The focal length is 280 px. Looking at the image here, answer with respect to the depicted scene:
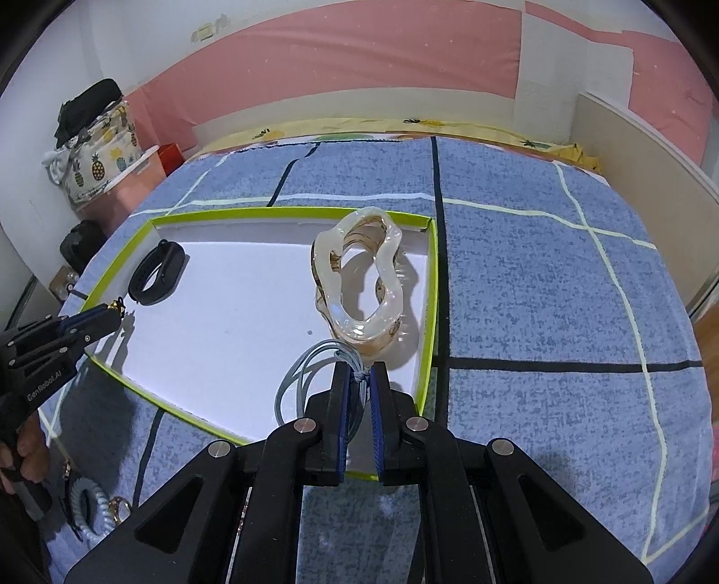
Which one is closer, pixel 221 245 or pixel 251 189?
pixel 221 245

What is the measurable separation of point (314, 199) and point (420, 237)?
0.12 m

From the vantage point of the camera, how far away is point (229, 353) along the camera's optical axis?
155 millimetres

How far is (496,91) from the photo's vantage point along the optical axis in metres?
0.81

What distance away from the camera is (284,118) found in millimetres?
1138

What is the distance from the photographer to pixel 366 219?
6.39 inches

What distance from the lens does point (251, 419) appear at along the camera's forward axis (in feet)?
0.42

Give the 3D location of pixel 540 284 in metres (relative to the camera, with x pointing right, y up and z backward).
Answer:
(0.131, 0.013, -0.167)

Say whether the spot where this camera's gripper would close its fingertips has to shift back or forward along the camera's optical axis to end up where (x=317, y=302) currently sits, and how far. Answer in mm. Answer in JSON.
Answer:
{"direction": "forward", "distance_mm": 31}

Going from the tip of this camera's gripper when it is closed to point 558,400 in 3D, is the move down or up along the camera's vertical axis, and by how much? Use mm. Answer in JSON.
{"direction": "down", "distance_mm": 18}

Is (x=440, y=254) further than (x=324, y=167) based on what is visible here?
No

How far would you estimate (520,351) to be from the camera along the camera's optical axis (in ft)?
0.46

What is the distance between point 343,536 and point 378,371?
0.267 feet

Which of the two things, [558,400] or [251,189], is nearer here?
[558,400]

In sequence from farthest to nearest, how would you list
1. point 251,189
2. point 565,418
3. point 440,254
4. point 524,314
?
point 251,189
point 440,254
point 524,314
point 565,418

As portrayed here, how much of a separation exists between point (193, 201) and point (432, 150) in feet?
0.95

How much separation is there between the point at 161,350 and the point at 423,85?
1.28 meters

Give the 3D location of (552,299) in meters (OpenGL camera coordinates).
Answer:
(0.136, 0.002, -0.158)

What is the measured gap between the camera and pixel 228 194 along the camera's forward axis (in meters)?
0.28

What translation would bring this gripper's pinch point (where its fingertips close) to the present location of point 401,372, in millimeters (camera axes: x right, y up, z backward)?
(22, 0, -10)

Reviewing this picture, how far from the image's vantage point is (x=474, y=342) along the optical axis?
0.15m

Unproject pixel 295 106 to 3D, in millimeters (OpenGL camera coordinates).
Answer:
(-303, 952, -1079)

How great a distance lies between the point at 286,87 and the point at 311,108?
174mm

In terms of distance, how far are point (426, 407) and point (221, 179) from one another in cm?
34.8

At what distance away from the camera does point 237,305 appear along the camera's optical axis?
6.94 inches

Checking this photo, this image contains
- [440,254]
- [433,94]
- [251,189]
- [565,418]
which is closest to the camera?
[565,418]

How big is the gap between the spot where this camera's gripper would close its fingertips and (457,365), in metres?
0.05
